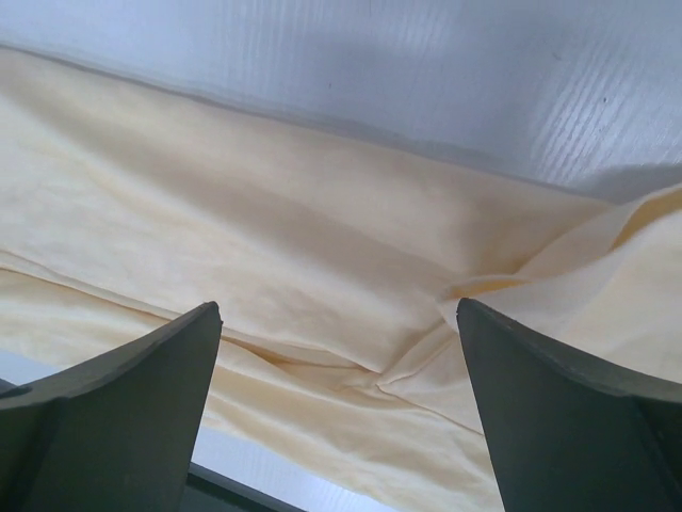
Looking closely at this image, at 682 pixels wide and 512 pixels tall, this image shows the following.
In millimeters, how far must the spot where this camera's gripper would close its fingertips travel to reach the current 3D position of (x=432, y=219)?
66

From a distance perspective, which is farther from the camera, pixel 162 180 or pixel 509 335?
pixel 162 180

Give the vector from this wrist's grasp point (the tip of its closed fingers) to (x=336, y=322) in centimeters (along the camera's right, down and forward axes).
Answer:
(-0.2, 1.5, 7.5)

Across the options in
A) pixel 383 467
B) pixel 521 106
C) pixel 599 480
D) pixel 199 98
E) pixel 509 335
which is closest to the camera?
pixel 599 480

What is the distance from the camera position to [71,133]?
0.217 meters

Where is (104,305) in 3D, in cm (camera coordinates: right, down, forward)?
(-15.8, 2.9, 27.4)

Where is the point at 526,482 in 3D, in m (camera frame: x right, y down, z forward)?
(0.043, 0.052, 0.096)

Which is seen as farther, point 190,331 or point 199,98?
point 199,98

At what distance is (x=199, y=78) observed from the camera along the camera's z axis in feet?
0.606

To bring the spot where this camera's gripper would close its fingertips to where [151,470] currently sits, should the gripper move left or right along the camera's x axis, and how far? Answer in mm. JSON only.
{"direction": "left", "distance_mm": 43}

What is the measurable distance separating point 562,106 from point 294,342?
17.2cm

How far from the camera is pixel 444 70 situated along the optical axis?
0.156m

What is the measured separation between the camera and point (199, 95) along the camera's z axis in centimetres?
18.9

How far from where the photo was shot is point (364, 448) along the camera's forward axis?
0.257 m

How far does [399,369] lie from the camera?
227 mm

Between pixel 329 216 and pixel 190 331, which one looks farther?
pixel 329 216

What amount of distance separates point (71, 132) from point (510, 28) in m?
0.214

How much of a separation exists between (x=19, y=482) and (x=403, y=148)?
0.157 m

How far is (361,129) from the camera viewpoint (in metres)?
0.176

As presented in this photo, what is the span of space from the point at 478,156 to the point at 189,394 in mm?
137

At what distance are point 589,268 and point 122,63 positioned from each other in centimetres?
22.7

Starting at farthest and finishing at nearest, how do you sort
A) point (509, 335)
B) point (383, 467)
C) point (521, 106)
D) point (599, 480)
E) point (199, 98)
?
point (383, 467)
point (199, 98)
point (521, 106)
point (509, 335)
point (599, 480)

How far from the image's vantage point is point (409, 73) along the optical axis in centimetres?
16.0

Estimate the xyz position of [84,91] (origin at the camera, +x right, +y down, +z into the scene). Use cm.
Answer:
(-12.7, -8.4, 20.2)

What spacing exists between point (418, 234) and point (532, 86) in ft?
0.241

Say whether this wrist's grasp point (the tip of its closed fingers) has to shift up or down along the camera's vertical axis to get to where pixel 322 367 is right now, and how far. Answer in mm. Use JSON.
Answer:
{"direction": "down", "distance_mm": 44}

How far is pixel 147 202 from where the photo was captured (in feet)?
0.730
